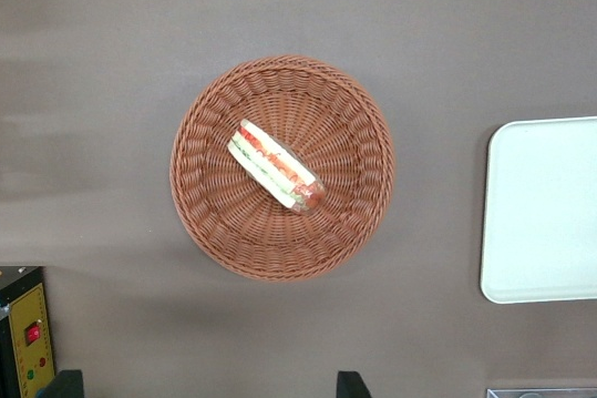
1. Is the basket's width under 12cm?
no
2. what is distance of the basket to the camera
roughly 60.5cm
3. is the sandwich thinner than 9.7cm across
yes
